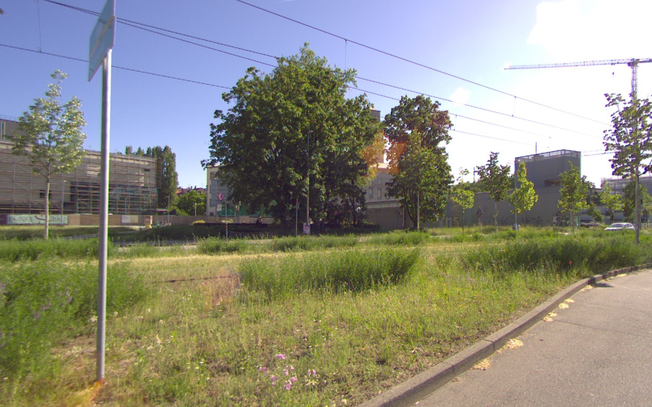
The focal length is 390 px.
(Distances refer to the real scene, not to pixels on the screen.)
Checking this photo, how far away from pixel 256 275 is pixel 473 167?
77.8ft

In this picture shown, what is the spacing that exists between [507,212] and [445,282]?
195ft

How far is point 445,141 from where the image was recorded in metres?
47.2

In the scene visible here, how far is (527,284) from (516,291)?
1258 mm

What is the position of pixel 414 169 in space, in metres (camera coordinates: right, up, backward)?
(5.31, 1.95, -23.20)

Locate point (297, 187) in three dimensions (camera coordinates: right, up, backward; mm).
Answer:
(-2392, 1251, -32246)

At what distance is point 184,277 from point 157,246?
691 cm

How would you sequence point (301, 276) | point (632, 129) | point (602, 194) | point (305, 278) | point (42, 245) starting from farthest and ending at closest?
point (602, 194), point (632, 129), point (42, 245), point (301, 276), point (305, 278)

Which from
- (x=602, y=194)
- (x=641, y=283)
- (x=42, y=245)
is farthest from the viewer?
(x=602, y=194)

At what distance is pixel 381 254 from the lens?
7.66 m

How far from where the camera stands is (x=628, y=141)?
45.7 ft

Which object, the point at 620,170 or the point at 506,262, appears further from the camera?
the point at 620,170

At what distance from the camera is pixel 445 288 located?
22.7 ft

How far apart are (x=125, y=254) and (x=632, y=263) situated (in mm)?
15698

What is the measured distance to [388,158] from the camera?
1954 inches

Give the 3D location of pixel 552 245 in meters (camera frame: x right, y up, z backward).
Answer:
(6.10, -1.09, -10.46)

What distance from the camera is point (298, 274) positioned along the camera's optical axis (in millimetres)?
7173

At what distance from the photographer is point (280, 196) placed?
33.4 m

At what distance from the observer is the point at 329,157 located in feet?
129

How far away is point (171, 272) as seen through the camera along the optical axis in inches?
328

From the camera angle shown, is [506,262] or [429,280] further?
[506,262]

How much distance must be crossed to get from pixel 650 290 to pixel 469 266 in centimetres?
345

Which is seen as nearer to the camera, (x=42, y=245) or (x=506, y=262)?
(x=506, y=262)
